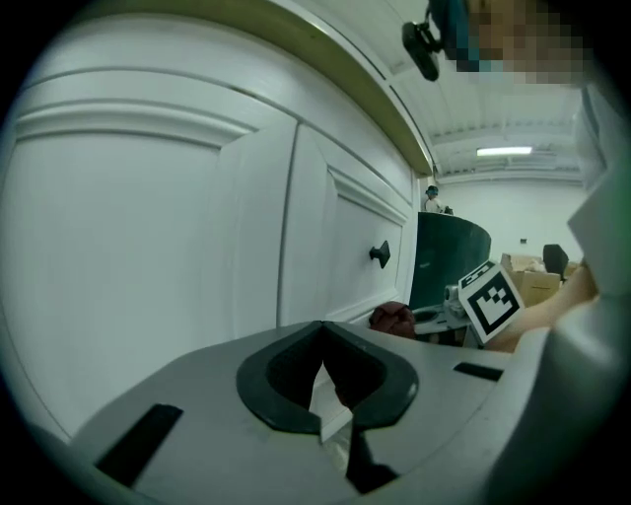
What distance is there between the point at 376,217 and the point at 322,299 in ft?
0.437

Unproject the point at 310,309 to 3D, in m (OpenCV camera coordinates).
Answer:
(-0.006, 0.051, 0.124)

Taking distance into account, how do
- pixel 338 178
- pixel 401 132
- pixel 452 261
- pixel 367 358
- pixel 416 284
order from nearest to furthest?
pixel 367 358, pixel 338 178, pixel 401 132, pixel 452 261, pixel 416 284

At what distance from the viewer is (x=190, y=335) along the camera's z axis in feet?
0.226

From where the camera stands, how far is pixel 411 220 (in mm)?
285

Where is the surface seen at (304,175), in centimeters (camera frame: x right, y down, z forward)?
(-1.0, -5.8, 10.8)

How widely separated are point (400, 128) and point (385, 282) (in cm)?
26.2

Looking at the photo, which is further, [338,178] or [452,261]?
[452,261]

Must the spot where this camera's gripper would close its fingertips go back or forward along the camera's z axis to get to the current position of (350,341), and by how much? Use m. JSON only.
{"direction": "back", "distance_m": 0.034}

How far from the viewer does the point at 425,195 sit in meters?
2.146

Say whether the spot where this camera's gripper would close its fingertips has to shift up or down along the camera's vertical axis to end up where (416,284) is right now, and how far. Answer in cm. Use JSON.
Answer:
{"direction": "down", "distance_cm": 7.0}

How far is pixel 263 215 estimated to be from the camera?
92 mm

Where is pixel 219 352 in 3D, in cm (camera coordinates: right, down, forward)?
(-5.1, 5.3, 6.1)

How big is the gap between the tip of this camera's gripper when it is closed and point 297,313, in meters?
0.025

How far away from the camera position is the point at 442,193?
2.891 metres

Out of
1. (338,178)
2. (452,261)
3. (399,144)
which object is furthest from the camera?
(452,261)

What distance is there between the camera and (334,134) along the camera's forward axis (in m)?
0.128

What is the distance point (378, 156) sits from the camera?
0.605ft

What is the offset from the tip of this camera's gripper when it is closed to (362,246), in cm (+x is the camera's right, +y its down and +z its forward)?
(4.8, -5.9, 7.0)

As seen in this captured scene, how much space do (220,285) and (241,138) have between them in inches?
3.71

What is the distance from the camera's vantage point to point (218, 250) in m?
0.078

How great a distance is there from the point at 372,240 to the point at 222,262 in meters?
0.175

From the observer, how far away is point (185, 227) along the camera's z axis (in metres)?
0.068

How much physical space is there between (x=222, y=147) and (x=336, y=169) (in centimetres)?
9.5

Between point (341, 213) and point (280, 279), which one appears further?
point (341, 213)

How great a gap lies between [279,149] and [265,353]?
0.128 meters
